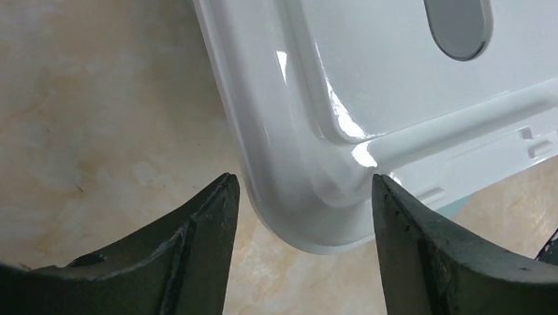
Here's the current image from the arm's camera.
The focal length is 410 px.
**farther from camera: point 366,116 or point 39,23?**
Point 39,23

